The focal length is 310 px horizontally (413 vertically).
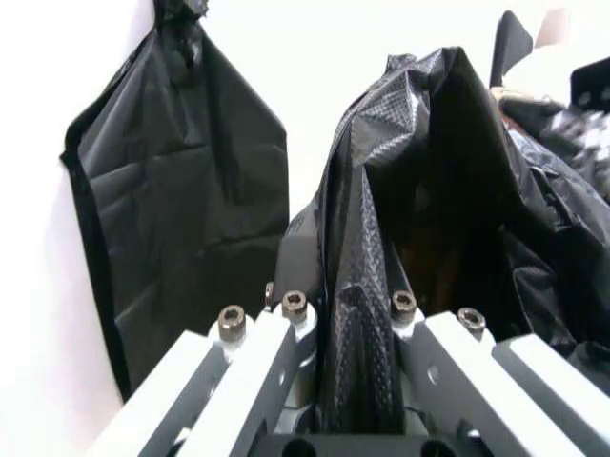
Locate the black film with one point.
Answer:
(360, 314)

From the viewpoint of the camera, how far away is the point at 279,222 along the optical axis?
0.52 m

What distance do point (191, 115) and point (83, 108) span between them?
12.5 cm

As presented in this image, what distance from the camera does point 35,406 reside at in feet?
1.15

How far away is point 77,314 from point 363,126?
1.316 ft

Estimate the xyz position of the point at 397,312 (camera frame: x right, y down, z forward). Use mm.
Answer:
(28, 18, 90)

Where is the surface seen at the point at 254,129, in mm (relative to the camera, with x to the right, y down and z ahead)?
(-73, -116, 472)

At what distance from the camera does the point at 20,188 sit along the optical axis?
315 mm

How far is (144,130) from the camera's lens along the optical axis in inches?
14.66

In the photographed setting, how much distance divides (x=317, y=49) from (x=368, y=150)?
57.1 cm

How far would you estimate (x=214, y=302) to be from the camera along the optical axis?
0.49m

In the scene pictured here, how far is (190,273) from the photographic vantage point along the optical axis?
1.491 feet

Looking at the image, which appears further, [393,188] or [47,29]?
[47,29]

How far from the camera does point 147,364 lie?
401mm

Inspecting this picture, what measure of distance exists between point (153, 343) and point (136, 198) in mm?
147

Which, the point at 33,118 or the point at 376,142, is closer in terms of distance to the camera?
the point at 376,142

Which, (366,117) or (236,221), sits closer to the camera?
(366,117)

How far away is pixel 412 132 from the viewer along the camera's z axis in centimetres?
11.7
